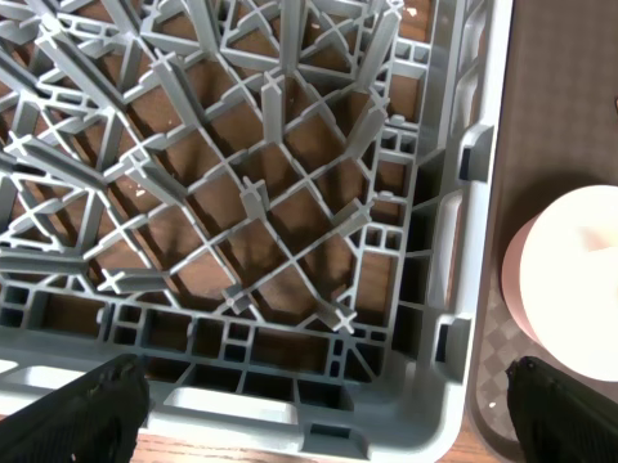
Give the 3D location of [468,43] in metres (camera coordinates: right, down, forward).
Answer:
(0.094, -0.111, 0.242)

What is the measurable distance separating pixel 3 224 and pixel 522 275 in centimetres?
32.1

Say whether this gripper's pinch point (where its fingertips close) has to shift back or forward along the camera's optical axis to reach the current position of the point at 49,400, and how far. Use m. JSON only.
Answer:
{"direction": "back", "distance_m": 0.023}

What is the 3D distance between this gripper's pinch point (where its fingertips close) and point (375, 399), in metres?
0.163

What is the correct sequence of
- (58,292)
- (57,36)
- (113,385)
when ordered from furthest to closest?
(58,292) → (57,36) → (113,385)

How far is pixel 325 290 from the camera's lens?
28.1 centimetres

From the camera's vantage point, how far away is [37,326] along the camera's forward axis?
0.860 feet

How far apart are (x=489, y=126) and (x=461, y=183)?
31mm

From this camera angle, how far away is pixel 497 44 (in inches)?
8.11

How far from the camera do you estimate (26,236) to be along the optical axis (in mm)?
264

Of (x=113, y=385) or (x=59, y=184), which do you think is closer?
(x=113, y=385)

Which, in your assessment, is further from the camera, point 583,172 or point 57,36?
point 583,172

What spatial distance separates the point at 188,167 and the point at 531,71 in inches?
10.40

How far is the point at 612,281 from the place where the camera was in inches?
8.73

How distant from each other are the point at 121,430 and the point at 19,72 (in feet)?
0.835

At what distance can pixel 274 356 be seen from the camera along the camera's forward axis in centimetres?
27.1

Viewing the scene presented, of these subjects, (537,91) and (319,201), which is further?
(537,91)

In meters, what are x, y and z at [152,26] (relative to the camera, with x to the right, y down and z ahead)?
(-0.105, -0.138, 0.283)

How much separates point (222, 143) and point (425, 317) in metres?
0.175

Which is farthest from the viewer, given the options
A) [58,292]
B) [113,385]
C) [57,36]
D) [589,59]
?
[589,59]

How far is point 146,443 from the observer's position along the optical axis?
0.263 meters

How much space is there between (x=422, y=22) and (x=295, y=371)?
0.876 feet

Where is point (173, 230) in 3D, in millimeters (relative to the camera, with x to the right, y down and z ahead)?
(-90, 0, 282)

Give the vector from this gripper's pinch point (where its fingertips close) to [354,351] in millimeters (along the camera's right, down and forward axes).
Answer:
(27, 43, 171)

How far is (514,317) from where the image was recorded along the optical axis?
0.282 m

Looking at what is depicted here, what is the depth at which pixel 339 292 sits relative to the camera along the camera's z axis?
28.1 centimetres

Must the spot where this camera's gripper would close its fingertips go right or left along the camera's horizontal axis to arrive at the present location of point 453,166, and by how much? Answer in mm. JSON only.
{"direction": "right", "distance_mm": 77}
